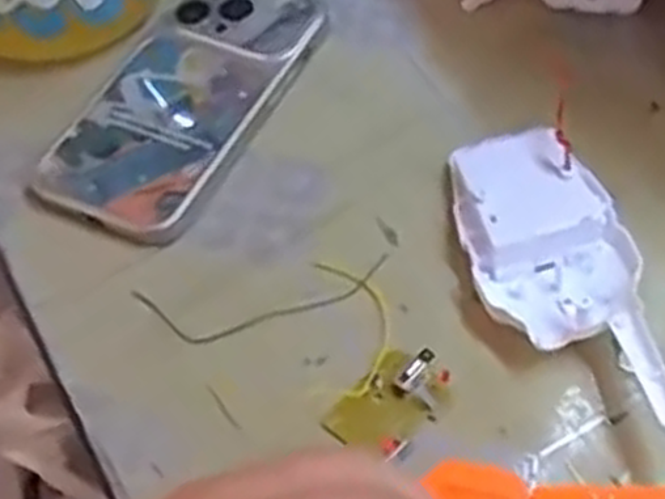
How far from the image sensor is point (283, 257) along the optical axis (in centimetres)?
43.6

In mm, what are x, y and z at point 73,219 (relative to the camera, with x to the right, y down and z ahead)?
(-107, -12, 456)

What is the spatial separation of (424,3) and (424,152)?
9.0cm

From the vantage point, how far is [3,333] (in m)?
0.510

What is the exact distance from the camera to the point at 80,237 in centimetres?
45.0

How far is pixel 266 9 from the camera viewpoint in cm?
51.2

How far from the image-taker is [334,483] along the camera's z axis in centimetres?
22.8

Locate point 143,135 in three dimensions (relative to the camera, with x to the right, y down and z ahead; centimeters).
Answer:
(-9.5, -5.8, 55.4)

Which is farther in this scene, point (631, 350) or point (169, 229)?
point (169, 229)

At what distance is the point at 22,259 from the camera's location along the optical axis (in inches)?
17.69

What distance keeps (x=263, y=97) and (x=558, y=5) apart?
0.145 m

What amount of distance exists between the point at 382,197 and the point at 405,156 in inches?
0.99

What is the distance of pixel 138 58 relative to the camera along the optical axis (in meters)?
0.507

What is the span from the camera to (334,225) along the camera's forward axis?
438mm

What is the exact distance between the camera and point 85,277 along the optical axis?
0.440 meters

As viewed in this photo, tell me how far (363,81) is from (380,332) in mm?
136

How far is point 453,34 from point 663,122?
0.366ft

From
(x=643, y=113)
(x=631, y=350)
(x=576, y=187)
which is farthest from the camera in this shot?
(x=643, y=113)

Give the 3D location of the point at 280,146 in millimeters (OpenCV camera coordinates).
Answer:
(-21, -46, 470)

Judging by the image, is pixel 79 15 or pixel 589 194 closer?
pixel 589 194

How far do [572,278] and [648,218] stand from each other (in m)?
0.045

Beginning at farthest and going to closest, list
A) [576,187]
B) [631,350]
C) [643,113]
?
[643,113] → [576,187] → [631,350]

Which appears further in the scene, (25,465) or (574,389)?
(25,465)
